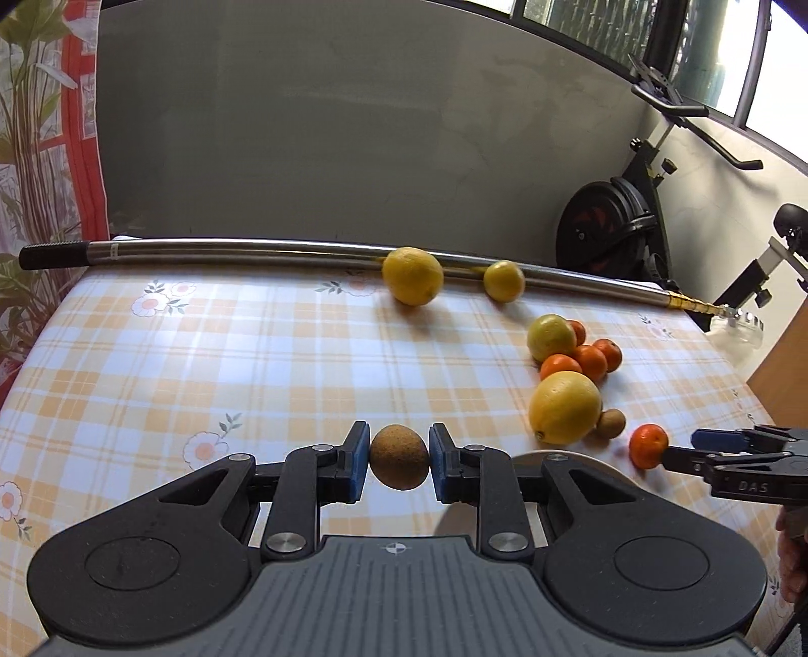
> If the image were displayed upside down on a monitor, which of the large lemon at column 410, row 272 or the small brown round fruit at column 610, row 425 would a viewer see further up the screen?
the small brown round fruit
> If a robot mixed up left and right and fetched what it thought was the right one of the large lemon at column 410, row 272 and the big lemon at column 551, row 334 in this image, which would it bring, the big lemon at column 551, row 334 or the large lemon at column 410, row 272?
the large lemon
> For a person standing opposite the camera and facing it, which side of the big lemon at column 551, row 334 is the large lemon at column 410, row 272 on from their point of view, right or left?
right
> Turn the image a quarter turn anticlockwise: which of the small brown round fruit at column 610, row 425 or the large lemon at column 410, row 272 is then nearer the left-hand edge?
the large lemon
